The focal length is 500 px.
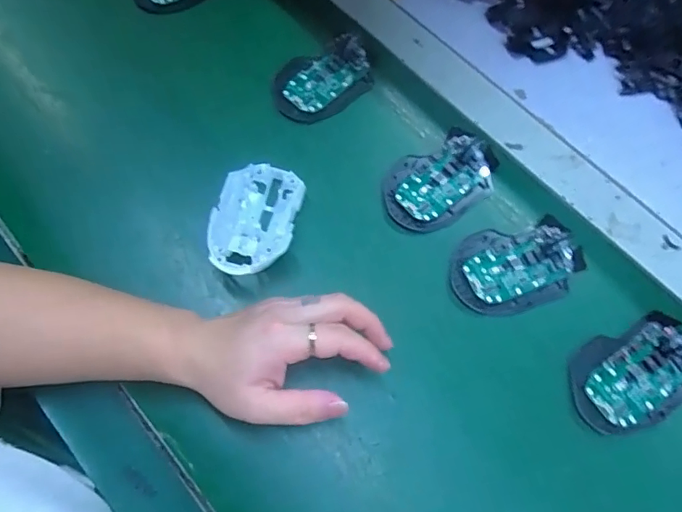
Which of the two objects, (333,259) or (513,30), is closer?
(333,259)

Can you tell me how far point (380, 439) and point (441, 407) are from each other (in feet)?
0.177

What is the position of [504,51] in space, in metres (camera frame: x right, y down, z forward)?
(0.172, -0.215, 0.536)

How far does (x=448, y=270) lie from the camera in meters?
0.437

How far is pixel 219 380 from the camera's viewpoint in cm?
33.2

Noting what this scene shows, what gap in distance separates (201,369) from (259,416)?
51mm

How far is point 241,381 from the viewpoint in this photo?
0.327 metres

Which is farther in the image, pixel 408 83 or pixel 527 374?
pixel 408 83

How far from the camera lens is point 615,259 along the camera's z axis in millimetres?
454

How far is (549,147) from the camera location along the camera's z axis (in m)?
0.497

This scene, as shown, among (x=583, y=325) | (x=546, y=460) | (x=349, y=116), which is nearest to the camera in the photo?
(x=546, y=460)

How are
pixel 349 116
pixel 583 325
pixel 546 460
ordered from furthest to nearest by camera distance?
pixel 349 116
pixel 583 325
pixel 546 460

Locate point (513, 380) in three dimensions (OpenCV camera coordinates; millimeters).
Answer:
(138, 100, 409)

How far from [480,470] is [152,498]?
0.249 m

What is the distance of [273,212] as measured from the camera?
1.468ft

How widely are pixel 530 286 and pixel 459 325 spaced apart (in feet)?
0.242

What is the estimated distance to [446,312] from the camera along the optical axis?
0.425 m

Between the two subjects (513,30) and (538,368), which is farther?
(513,30)

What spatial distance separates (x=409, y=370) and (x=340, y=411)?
8.7 cm

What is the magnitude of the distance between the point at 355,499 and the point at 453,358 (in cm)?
13.3

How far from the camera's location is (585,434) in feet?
1.313

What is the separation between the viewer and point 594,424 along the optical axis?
40.3 centimetres

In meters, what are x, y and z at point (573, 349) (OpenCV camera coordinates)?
(0.191, 0.077, 0.423)
